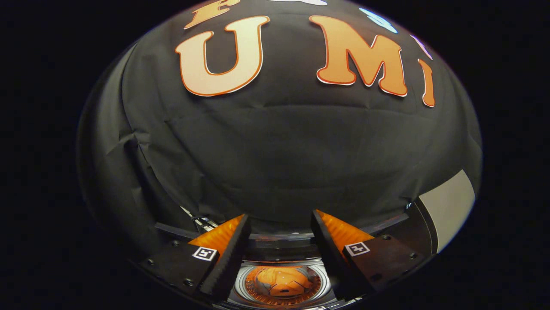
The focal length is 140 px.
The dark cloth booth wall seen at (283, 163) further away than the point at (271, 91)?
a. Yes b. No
a. Yes
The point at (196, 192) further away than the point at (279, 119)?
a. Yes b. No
a. Yes
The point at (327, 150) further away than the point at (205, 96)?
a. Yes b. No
a. Yes
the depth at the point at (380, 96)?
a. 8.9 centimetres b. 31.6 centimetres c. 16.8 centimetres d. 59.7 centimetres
b. 31.6 centimetres
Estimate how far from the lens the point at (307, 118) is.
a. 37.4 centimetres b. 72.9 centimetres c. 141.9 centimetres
a. 37.4 centimetres
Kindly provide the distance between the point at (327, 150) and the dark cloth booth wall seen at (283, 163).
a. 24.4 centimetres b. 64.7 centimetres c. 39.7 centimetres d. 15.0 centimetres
d. 15.0 centimetres
